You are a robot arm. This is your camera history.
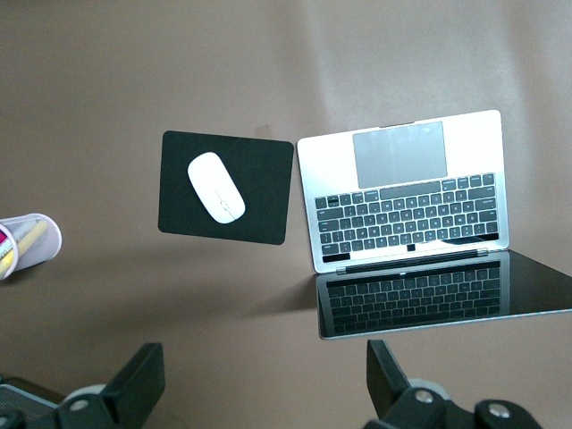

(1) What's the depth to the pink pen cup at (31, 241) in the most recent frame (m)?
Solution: Approximately 0.519 m.
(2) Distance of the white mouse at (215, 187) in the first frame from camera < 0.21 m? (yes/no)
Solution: No.
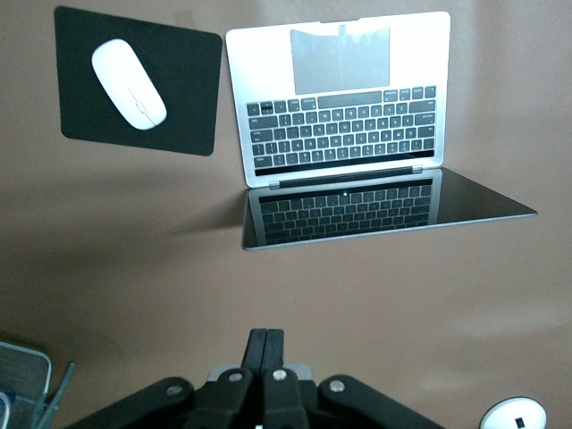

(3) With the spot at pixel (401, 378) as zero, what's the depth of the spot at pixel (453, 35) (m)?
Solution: Approximately -0.192 m.
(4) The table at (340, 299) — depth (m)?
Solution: Approximately 0.596 m.
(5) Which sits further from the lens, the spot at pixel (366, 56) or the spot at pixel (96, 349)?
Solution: The spot at pixel (96, 349).
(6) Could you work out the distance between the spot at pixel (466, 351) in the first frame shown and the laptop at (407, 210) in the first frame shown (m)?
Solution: Approximately 0.254 m.
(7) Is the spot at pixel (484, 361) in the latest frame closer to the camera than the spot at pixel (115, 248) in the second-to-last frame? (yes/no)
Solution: No.
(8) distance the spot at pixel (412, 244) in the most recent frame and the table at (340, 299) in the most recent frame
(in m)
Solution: Approximately 0.154 m.
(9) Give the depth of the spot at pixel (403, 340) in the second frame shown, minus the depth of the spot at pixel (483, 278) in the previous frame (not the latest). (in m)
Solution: 0.198 m.
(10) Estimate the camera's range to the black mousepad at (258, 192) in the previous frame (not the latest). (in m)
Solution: Approximately 0.541 m.
